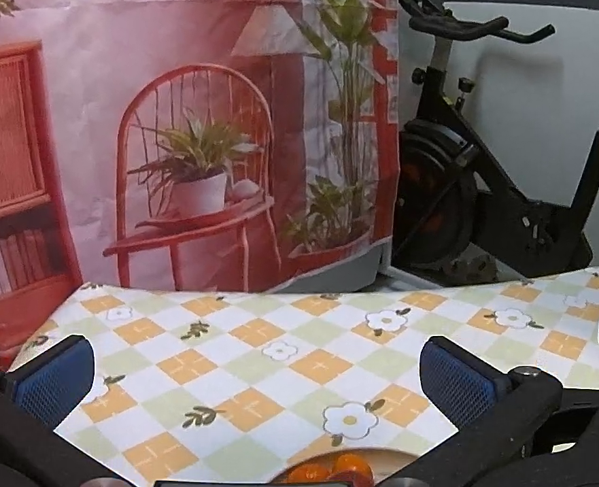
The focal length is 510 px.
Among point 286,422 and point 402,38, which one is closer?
point 286,422

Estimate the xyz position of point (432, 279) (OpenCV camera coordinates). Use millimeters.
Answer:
(454, 125, 1692)

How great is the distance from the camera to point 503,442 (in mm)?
73

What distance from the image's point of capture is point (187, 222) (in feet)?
3.655

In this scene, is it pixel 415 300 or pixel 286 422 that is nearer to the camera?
pixel 286 422

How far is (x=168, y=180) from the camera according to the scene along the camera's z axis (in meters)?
1.050

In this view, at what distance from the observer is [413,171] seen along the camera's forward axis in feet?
5.345

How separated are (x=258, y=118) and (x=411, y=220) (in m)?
0.739

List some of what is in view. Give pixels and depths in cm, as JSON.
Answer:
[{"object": "wooden plate", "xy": [391, 457], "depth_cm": 42.1}, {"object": "pink printed backdrop", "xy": [157, 34], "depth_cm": 92.7}, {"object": "exercise bike", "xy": [549, 232], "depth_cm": 132.9}]

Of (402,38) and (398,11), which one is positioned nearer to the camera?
(398,11)

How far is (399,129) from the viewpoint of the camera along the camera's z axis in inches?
63.47

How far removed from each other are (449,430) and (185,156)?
80.0 centimetres

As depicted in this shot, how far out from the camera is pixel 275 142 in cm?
122.7

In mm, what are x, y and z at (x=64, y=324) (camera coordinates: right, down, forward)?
(-330, 119, 663)

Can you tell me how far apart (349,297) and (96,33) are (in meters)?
0.656

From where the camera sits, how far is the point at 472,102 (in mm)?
1716

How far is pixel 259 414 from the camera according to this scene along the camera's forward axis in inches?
20.12

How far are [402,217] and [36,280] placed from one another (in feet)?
3.958
